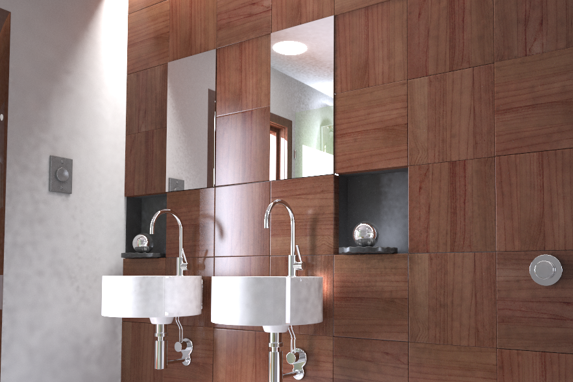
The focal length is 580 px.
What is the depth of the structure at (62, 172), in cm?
264.9
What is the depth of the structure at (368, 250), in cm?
217.0
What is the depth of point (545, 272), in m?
1.782
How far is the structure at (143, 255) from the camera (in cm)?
285.3
